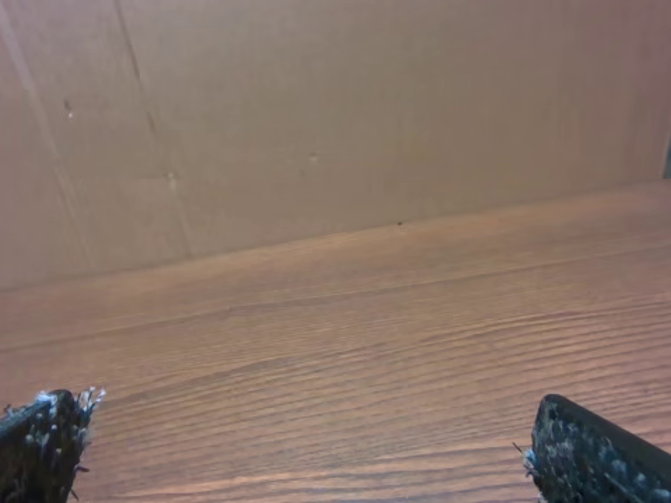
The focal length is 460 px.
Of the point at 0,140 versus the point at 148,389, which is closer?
the point at 148,389

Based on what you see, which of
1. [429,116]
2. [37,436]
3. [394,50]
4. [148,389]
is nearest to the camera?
[37,436]

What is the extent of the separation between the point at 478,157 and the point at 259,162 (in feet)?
0.96

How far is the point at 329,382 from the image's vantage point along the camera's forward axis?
14.72 inches

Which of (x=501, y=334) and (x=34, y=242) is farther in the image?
(x=34, y=242)

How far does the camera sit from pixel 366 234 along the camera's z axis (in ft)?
2.05

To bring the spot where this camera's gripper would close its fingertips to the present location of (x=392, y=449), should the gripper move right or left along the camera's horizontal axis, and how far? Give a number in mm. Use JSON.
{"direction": "right", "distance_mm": 42}

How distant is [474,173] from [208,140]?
35.6cm

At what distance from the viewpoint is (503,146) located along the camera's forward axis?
610mm

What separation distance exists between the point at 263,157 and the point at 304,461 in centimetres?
39.8

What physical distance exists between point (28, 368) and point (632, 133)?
78.0cm

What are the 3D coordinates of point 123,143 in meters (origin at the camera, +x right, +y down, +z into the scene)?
(-0.274, -0.140, 0.572)

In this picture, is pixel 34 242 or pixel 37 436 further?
pixel 34 242

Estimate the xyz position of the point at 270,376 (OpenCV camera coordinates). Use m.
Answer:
(-0.056, 0.108, 0.389)

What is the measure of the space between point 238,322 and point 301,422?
166 millimetres

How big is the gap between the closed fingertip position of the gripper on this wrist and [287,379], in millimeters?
299

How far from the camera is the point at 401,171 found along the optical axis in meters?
0.61

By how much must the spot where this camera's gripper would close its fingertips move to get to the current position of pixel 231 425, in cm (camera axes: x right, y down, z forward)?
(-7.6, 9.9, 25.0)

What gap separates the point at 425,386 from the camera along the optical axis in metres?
0.35

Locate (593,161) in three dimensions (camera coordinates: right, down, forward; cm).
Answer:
(35.0, -12.3, 62.8)

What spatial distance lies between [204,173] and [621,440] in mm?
581

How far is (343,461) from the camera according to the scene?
0.30 m

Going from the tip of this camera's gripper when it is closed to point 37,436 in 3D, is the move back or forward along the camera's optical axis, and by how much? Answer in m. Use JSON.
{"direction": "back", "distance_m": 0.019}

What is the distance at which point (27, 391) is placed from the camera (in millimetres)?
416

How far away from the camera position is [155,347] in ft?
1.49

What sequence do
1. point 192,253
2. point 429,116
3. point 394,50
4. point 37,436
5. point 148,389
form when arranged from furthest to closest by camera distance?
point 192,253
point 429,116
point 394,50
point 148,389
point 37,436

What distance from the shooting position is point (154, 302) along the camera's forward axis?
540 mm
